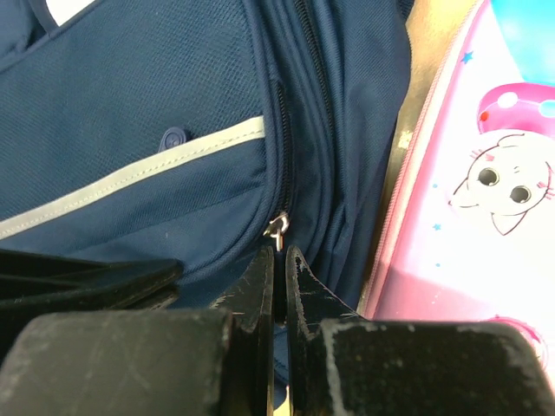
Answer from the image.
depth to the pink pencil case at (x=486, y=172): 0.14 metres
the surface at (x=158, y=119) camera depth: 0.16 metres
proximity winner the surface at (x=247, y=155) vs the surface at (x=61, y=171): The surface at (x=247, y=155)
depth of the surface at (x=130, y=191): 0.16 metres
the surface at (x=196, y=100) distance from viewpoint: 0.15 metres
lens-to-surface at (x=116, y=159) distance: 0.17 metres
